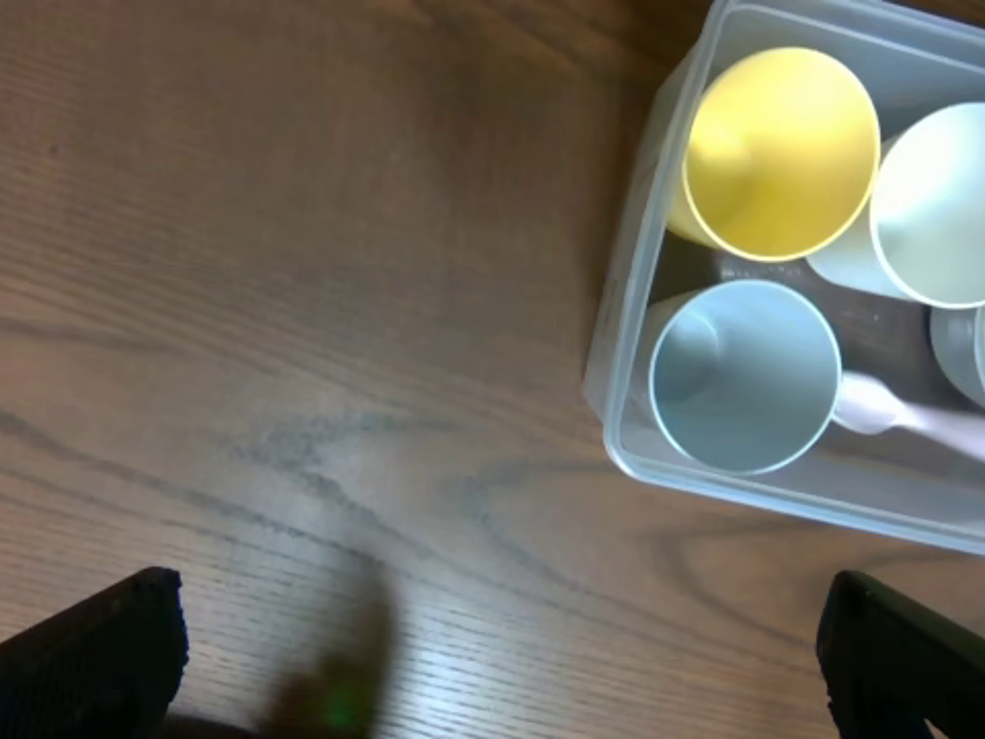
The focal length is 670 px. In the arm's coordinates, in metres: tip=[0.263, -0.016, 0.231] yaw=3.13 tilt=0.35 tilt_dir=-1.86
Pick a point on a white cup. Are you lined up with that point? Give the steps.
White cup: at (947, 245)
Where the gripper would land: (443, 380)
Offset right in the picture: about 0.202 m
Offset up in the picture: about 0.065 m
Picture right, in the arm's axes = (cos(yaw), sin(yaw)) = (cos(3.13), sin(3.13)) = (-1.000, 0.012)
Picture up, in the arm's axes = (-sin(yaw), cos(yaw)) = (-0.012, -1.000)
Move = offset right * picture right + offset up * picture up = 0.202 * (-1.000, 0.012) + 0.065 * (-0.012, -1.000) = (-0.203, -0.063) m
Target = tip + move = (0.263, -0.016) + (-0.203, -0.063) = (0.060, -0.079) m
Distance to move = sqrt((-0.203)^2 + (-0.063)^2) = 0.213 m
Lined up (within 0.02 m)? 0.213 >= 0.02, so no
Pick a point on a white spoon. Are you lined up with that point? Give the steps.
White spoon: at (873, 411)
Where the gripper would land: (443, 380)
Offset right in the picture: about 0.226 m
Offset up in the picture: about -0.015 m
Picture right, in the arm's axes = (cos(yaw), sin(yaw)) = (cos(3.13), sin(3.13)) = (-1.000, 0.012)
Picture up, in the arm's axes = (-sin(yaw), cos(yaw)) = (-0.012, -1.000)
Move = offset right * picture right + offset up * picture up = 0.226 * (-1.000, 0.012) + (-0.015) * (-0.012, -1.000) = (-0.226, 0.018) m
Target = tip + move = (0.263, -0.016) + (-0.226, 0.018) = (0.037, 0.002) m
Distance to move = sqrt((-0.226)^2 + 0.018^2) = 0.227 m
Lined up (within 0.02 m)? 0.227 >= 0.02, so no
